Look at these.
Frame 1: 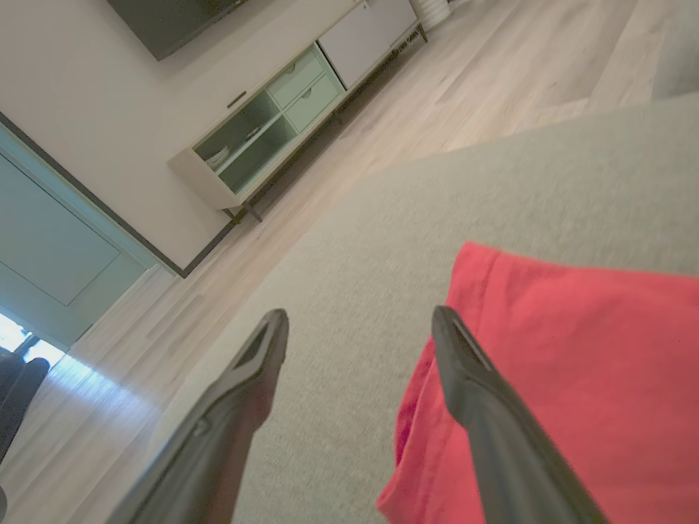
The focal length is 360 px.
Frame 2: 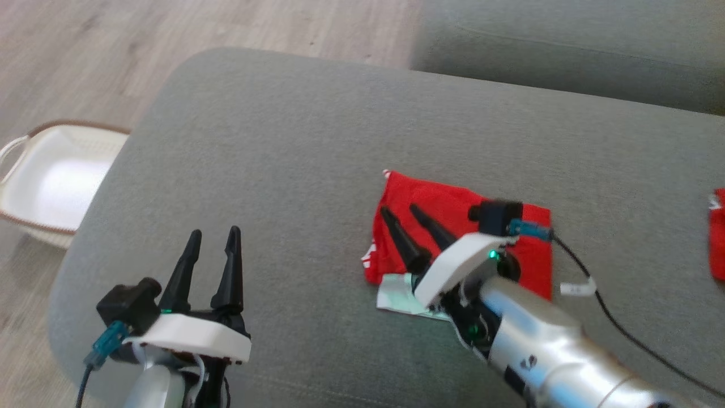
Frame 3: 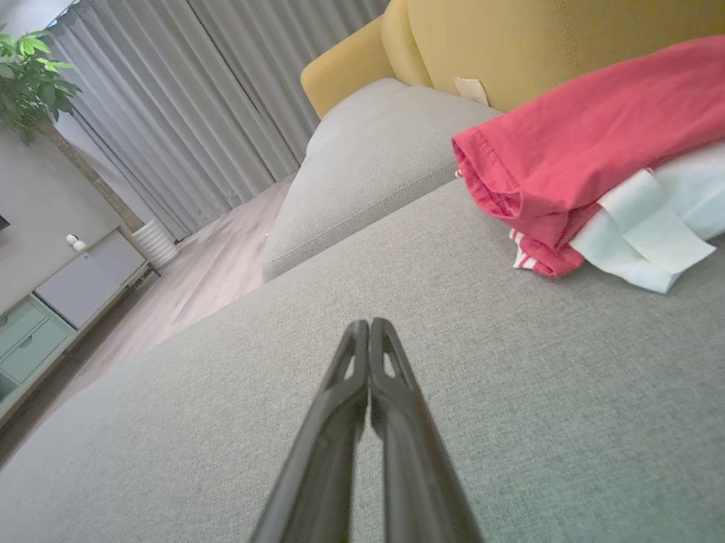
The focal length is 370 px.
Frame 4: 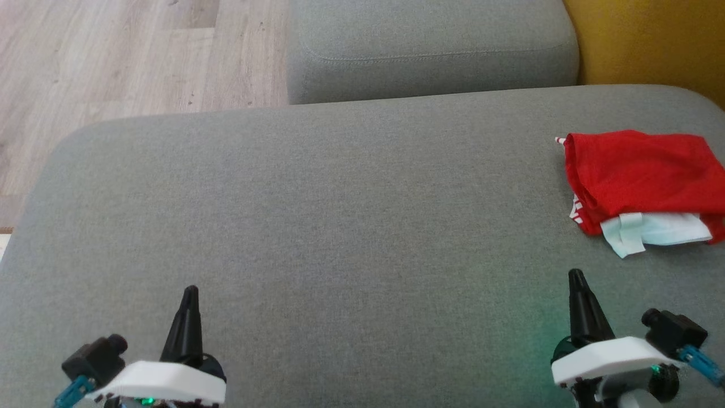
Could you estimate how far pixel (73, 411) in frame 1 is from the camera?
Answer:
Pixel (73, 411) in frame 1 is at a depth of 1.8 m.
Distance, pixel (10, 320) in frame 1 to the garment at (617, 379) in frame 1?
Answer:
The garment at (617, 379) in frame 1 lies at a distance from pixel (10, 320) in frame 1 of about 3.1 m.
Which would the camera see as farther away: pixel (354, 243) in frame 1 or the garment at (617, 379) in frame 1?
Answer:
Comparing pixel (354, 243) in frame 1 with the garment at (617, 379) in frame 1, the object at greater depth is pixel (354, 243) in frame 1.
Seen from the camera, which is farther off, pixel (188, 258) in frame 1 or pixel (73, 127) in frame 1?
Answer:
Between pixel (188, 258) in frame 1 and pixel (73, 127) in frame 1, the greater distance from the camera belongs to pixel (188, 258) in frame 1.
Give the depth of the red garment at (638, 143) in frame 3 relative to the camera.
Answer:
Judging by eye, the red garment at (638, 143) in frame 3 is 0.2 m from the camera.
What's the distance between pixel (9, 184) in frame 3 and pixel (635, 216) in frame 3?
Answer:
In the real scene, pixel (9, 184) in frame 3 and pixel (635, 216) in frame 3 are separated by 3.7 m, point to point.
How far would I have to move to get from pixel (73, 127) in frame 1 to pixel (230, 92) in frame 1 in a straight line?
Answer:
Pixel (73, 127) in frame 1 and pixel (230, 92) in frame 1 are 0.9 m apart.
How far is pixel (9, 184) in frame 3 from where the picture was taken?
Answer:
Pixel (9, 184) in frame 3 is at a depth of 2.6 m.
